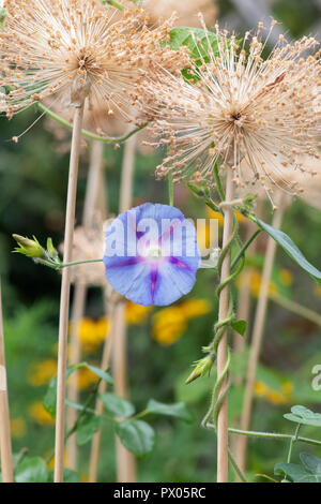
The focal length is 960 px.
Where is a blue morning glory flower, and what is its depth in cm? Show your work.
Location: (152, 254)
Edges: (149, 203), (154, 304)
Apparent size = sqrt((154 - 149)^2 + (304 - 203)^2) = 101 px
Real size: about 7.0 cm
Depth = focal length * real size / apparent size = 960 * 7.0 / 101 = 66.5 cm
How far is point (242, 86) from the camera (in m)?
0.683
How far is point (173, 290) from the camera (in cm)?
66.1
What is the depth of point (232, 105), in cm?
67.5
